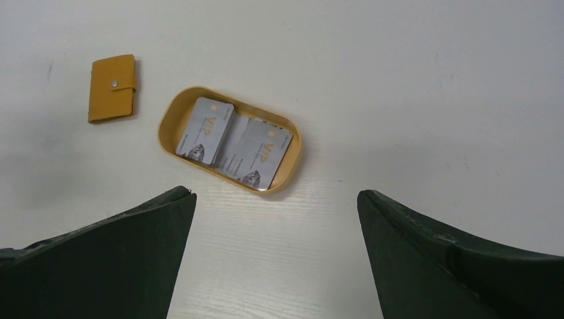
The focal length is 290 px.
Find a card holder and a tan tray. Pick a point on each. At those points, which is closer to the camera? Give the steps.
Card holder: at (112, 82), depth ≈ 43.7 cm
Tan tray: at (177, 115), depth ≈ 39.5 cm
Comparison: 39.5 < 43.7
Closer to the camera: tan tray
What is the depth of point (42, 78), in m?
0.487
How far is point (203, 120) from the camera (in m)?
0.387
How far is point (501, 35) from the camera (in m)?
0.378
